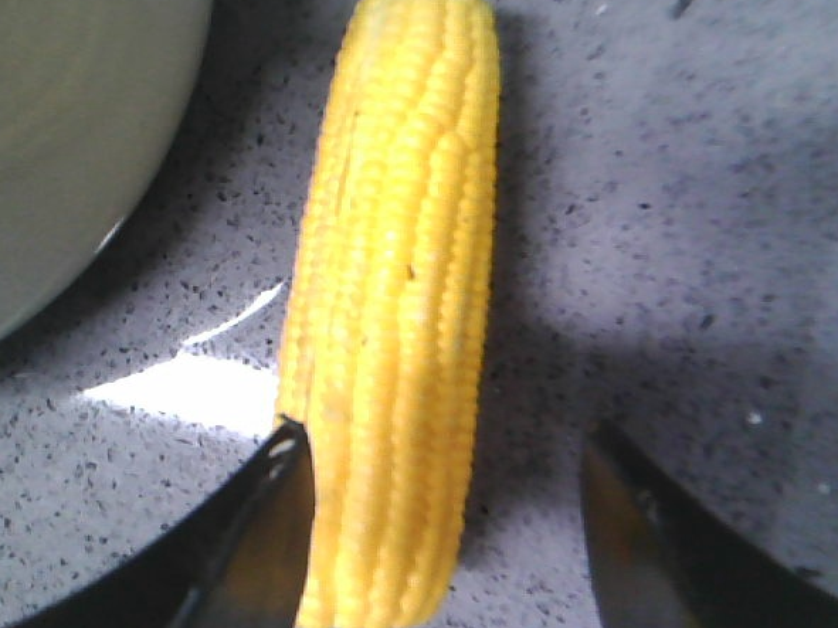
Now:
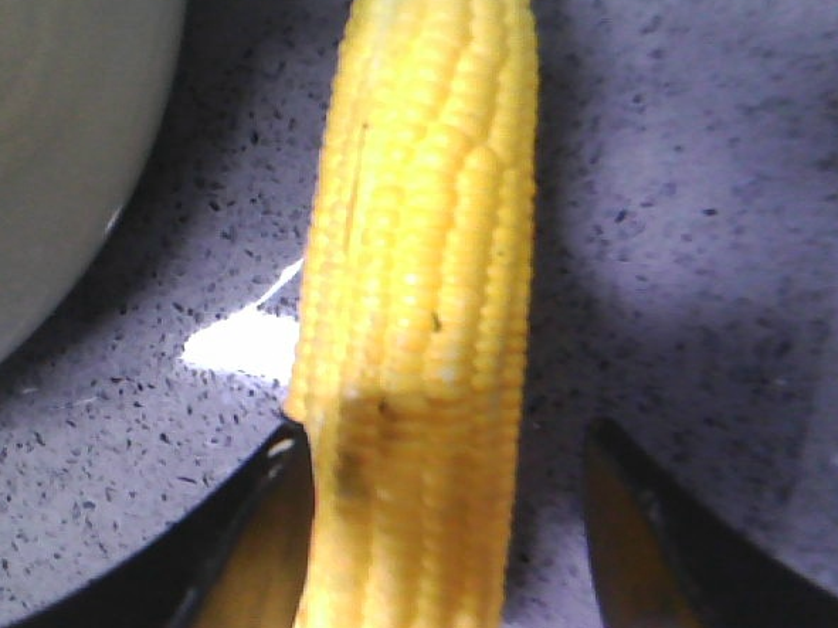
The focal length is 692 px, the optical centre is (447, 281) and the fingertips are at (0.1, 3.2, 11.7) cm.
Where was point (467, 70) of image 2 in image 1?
[440, 71]
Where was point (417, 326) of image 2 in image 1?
[395, 275]
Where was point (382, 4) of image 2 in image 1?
[373, 20]
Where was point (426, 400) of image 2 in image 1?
[400, 338]
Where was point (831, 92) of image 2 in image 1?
[743, 109]
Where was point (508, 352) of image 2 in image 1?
[471, 306]
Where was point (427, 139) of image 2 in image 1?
[407, 124]
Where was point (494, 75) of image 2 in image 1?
[462, 77]
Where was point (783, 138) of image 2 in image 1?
[705, 144]
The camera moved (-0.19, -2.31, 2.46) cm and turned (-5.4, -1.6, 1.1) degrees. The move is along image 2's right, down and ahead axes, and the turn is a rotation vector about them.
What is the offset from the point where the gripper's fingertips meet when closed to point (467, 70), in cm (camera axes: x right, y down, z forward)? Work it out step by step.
Match in image 1: (440, 71)
Lens distortion: small
With the camera's turn undone = (440, 71) rotated by (5.4, 1.6, -1.1) degrees = (455, -3)
Parallax in y = -3 - 70 = -73 px
Pixels from centre = -3 - 281 = -284 px
Depth = (focal length × move down - pixels from centre × move ahead) / parallax = (692 × (-2.31) - (-284) × 2.46) / (-73) = (-1598.52 - (-698.64)) / (-73) = -899.88 / (-73) = 12.3 cm
Right of the camera = (x - centre x) × depth / focal length = (467 - 447) × 12.3 / 692 = 0.4 cm
Down from the camera = (y - centre y) × depth / focal length = (70 - 281) × 12.3 / 692 = -3.8 cm
Offset = (right, down, depth) - fingertips = (0.4, -3.8, 12.3) - (0.1, 3.2, 11.7) = (0.3, -7.0, 0.6) cm
Between the fingers? no
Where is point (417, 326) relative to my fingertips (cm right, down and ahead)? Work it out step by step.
Match in image 1: (395, 275)
Lens distortion: small
With the camera's turn undone = (395, 275) rotated by (5.4, 1.6, -1.1) degrees = (413, 210)
Parallax in y = 210 - 326 = -116 px
Pixels from centre = 210 - 281 = -71 px
Depth = (focal length × move down - pixels from centre × move ahead) / parallax = (692 × (-2.31) - (-71) × 2.46) / (-116) = (-1598.52 - (-174.66)) / (-116) = -1423.86 / (-116) = 12.3 cm
Right of the camera = (x - centre x) × depth / focal length = (417 - 447) × 12.3 / 692 = -0.5 cm
Down from the camera = (y - centre y) × depth / focal length = (326 - 281) × 12.3 / 692 = 0.8 cm
Offset = (right, down, depth) - fingertips = (-0.5, 0.8, 12.3) - (0.1, 3.2, 11.7) = (-0.6, -2.4, 0.6) cm
Between the fingers? no
